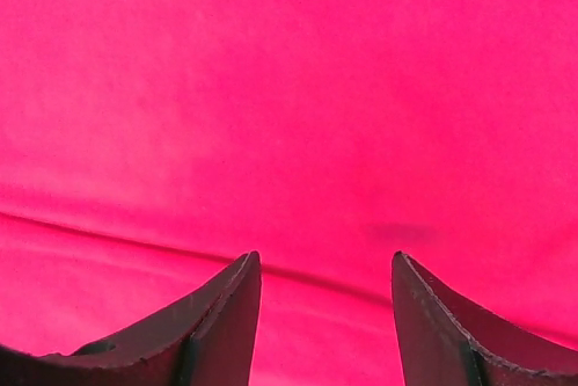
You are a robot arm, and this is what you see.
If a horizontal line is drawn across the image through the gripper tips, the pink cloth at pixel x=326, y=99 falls above it.
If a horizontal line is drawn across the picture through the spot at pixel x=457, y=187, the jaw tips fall below it.
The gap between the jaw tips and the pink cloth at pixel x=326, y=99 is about 69 mm.
